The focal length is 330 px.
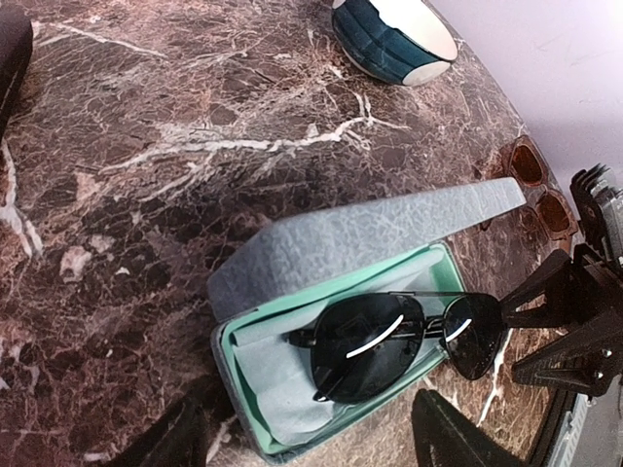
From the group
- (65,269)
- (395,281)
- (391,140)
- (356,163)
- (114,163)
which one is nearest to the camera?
(65,269)

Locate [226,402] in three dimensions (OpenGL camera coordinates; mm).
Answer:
(-34, -73, -131)

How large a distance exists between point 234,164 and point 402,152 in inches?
5.42

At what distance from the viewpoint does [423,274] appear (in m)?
0.205

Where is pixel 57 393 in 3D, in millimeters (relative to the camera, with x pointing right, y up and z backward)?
(-98, -64, -98)

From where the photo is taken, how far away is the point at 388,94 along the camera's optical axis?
0.266 metres

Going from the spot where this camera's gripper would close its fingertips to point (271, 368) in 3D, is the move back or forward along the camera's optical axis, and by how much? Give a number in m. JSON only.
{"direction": "forward", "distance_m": 0.045}

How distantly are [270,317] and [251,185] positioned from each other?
72mm

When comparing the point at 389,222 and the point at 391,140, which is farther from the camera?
the point at 391,140

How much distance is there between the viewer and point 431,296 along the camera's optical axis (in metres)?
0.167

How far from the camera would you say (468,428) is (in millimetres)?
66

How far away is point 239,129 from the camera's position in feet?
0.594

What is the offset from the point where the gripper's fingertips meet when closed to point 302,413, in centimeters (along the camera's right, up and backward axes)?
(-0.3, -2.6, -4.4)

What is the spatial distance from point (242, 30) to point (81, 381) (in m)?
0.239

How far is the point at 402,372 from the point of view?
0.150 metres

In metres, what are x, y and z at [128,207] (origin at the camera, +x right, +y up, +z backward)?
(-0.080, 0.012, -0.138)

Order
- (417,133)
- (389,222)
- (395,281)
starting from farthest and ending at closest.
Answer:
(417,133) > (395,281) > (389,222)

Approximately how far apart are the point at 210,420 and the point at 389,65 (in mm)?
249

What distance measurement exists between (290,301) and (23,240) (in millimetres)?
122

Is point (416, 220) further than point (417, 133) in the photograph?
No

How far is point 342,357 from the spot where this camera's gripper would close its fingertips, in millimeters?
49

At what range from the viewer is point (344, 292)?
15.3 centimetres

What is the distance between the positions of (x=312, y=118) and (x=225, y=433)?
18.9cm

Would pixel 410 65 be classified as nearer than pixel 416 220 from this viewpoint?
No

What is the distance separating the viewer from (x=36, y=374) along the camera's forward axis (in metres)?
0.096

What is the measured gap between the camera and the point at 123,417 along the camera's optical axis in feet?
0.355

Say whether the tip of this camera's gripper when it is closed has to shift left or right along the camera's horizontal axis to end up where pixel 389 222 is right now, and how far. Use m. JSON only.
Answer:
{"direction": "right", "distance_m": 0.021}
